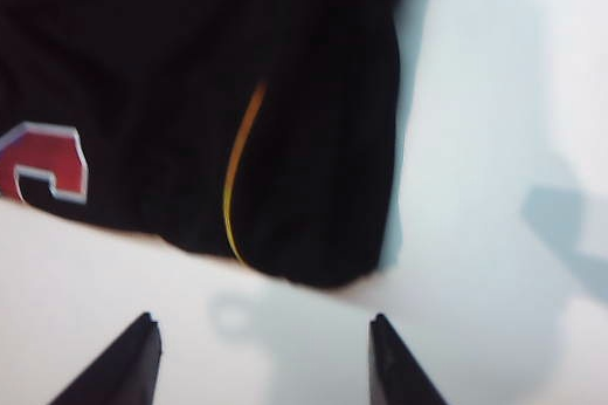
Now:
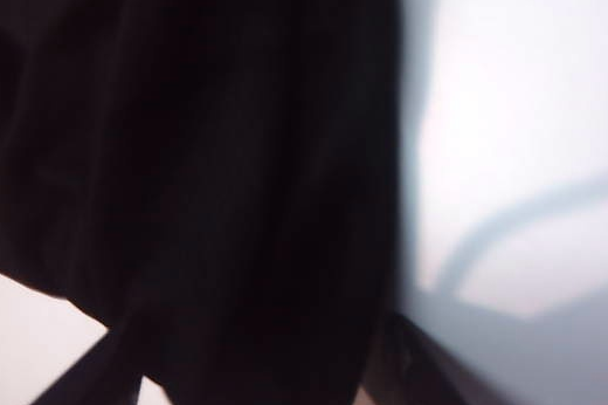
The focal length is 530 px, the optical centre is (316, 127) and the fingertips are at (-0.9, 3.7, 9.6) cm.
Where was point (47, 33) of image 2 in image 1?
[149, 60]
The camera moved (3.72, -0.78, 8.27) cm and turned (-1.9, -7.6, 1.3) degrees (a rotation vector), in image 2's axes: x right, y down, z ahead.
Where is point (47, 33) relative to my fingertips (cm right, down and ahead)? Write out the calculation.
Same point in image 1: (149, 60)
Lens distortion: small
With the camera's turn undone = (149, 60) rotated by (1.9, 7.6, -1.3) degrees = (221, 47)
Shift in x = 221 − 47 = 174 px
Pixels from centre = 221 − 316 = -95 px
Depth = (focal length × move right − pixels from centre × move ahead) ÷ shift = (530 × 3.72 − (-95) × 8.27) ÷ 174 = (1971.6 − (-785.65)) ÷ 174 = 2757.25 ÷ 174 = 15.8 cm
Right of the camera = (x − centre x) × depth ÷ focal length = (47 − 316) × 15.8 ÷ 530 = -8.0 cm
Down from the camera = (y − centre y) × depth ÷ focal length = (33 − 127) × 15.8 ÷ 530 = -2.8 cm
From the fingertips = (right, down, depth) − fingertips = (-8.0, -2.8, 15.8) − (-0.9, 3.7, 9.6) = (-7.1, -6.5, 6.2) cm
Would the fingertips close on that exact spot? no
